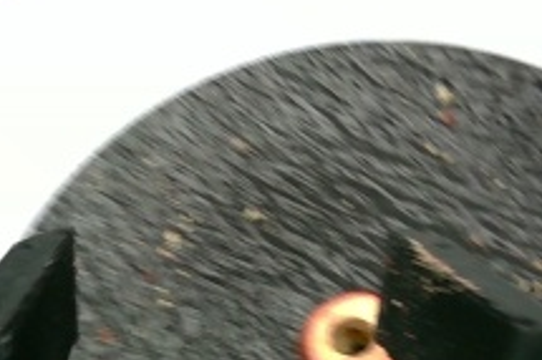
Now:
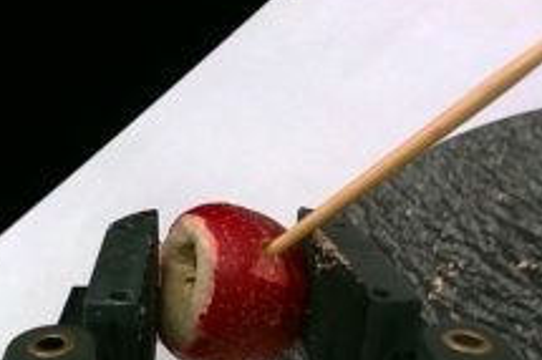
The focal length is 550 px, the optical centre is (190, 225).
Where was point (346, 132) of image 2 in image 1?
[115, 80]
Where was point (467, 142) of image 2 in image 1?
[211, 87]
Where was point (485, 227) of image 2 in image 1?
[221, 177]
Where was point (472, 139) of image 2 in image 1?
[216, 85]
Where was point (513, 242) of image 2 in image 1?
[244, 192]
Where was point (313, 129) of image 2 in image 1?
[84, 77]
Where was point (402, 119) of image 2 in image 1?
[168, 67]
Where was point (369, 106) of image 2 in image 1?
[139, 53]
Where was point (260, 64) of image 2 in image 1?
[41, 6]
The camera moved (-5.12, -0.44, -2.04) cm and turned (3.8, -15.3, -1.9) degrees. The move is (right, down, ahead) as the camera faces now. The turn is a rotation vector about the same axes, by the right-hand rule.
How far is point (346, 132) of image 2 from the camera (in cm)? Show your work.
In image 1: (115, 80)
Lens distortion: small
Corrected for the turn = (115, 80) rotated by (-3.8, 15.3, 1.9) degrees = (267, 119)
Parallax in x = 267 - 346 = -79 px
Pixels from centre = 267 - 190 = 77 px
Depth = (focal length * move right - pixels from centre * move ahead) / parallax = (550 * (-5.12) - 77 * (-2.04)) / (-79) = (-2816 - (-157.08)) / (-79) = -2658.92 / (-79) = 33.7 cm
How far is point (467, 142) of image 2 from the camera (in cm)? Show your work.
In image 1: (211, 87)
Lens distortion: small
Corrected for the turn = (211, 87) rotated by (-3.8, 15.3, 1.9) degrees = (366, 123)
Parallax in x = 366 - 467 = -101 px
Pixels from centre = 366 - 190 = 176 px
Depth = (focal length * move right - pixels from centre * move ahead) / parallax = (550 * (-5.12) - 176 * (-2.04)) / (-101) = (-2816 - (-359.04)) / (-101) = -2456.96 / (-101) = 24.3 cm
